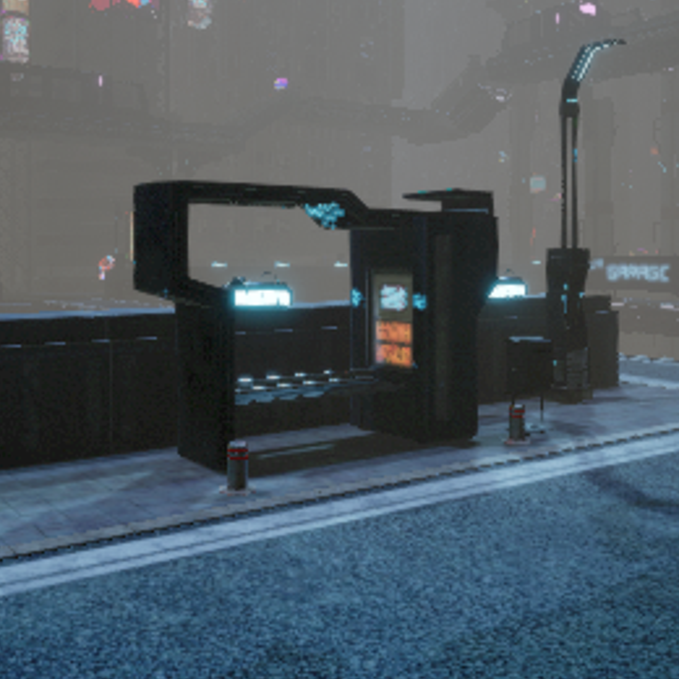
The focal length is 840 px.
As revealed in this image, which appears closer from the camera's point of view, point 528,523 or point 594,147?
point 528,523

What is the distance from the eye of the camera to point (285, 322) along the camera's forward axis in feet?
45.5

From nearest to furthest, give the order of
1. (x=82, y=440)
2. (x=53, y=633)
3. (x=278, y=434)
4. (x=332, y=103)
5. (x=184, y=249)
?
(x=53, y=633) < (x=184, y=249) < (x=82, y=440) < (x=278, y=434) < (x=332, y=103)

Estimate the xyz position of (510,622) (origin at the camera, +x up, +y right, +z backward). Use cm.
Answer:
(-216, 127, -702)

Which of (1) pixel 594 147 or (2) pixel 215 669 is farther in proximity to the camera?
(1) pixel 594 147

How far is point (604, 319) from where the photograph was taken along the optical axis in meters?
19.0

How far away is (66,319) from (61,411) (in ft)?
4.17

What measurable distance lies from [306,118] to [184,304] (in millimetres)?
58362

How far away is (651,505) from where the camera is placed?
34.1 ft

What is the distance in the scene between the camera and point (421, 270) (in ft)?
41.8

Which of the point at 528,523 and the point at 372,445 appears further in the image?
the point at 372,445

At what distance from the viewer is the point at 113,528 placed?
872cm

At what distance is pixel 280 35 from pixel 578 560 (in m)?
74.2

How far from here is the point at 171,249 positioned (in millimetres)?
10297

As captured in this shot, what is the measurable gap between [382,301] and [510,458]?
122 inches

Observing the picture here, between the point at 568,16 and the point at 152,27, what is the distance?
33281 millimetres

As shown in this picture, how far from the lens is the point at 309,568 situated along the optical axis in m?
7.95

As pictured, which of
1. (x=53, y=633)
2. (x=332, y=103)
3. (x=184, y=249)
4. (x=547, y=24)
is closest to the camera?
(x=53, y=633)

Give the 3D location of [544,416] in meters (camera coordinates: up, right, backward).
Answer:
(-1.28, 3.53, -15.72)

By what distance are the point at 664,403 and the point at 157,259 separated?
11153 millimetres

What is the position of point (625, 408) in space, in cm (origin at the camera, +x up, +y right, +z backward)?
(-118, 522, -1670)

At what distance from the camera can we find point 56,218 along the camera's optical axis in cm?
6290

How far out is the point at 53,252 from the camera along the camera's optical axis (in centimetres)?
6303
